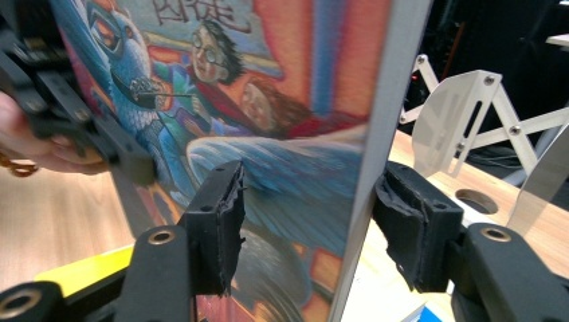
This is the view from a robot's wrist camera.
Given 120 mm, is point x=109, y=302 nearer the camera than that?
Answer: Yes
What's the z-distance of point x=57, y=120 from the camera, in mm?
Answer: Its depth is about 163 mm.
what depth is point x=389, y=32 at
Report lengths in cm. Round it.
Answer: Depth: 6 cm.
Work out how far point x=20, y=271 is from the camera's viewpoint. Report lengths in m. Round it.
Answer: I'd estimate 0.24 m.
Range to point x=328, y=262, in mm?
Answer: Close to 105 mm.
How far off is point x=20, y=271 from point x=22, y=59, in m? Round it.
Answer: My estimate is 0.19 m.
